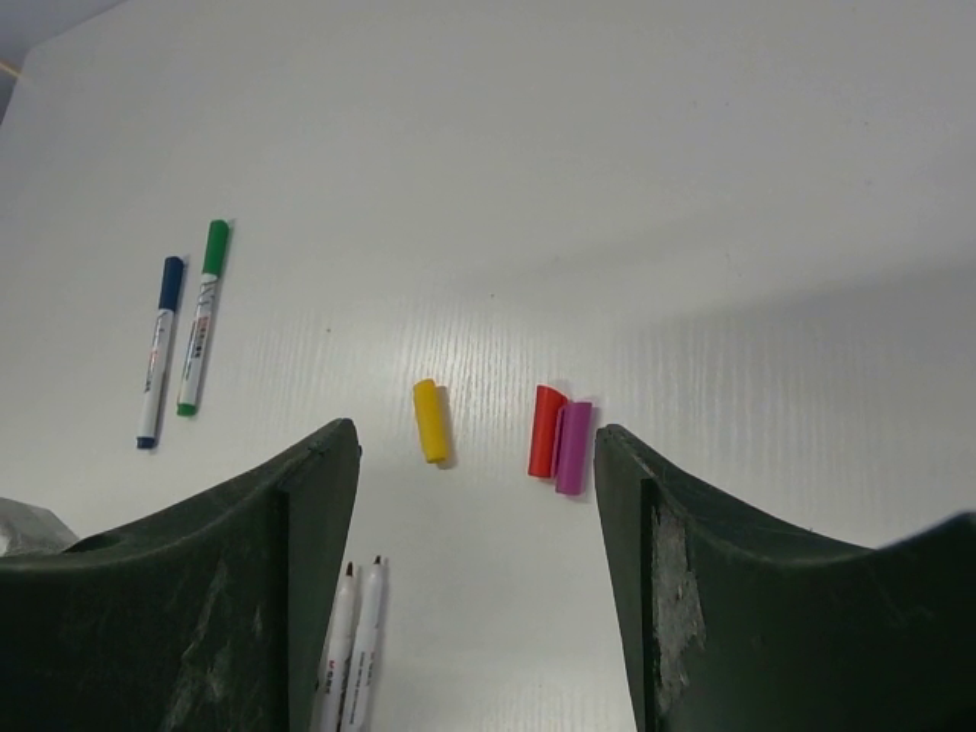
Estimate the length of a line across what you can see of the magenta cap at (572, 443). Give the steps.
Actual size ≈ 4.0 cm
Opposite edges: (568, 495), (576, 404)
Apparent size = sqrt((576 - 568)^2 + (495 - 404)^2) = 91 px
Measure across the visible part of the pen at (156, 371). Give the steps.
Actual size ≈ 14.1 cm
Opposite edges: (144, 449), (175, 256)
Apparent size = sqrt((175 - 144)^2 + (449 - 256)^2) = 195 px
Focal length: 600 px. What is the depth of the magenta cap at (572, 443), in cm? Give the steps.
Depth = focal length * actual size / apparent size = 600 * 4.0 / 91 = 26.4 cm
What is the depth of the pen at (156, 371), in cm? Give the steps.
Depth = focal length * actual size / apparent size = 600 * 14.1 / 195 = 43.4 cm
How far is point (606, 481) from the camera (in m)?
0.133
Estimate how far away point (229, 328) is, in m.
0.400
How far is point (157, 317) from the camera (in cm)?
42.5
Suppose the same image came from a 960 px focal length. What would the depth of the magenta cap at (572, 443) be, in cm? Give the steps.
Depth = focal length * actual size / apparent size = 960 * 4.0 / 91 = 42.2 cm
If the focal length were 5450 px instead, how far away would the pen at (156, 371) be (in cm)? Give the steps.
Depth = focal length * actual size / apparent size = 5450 * 14.1 / 195 = 394.1 cm
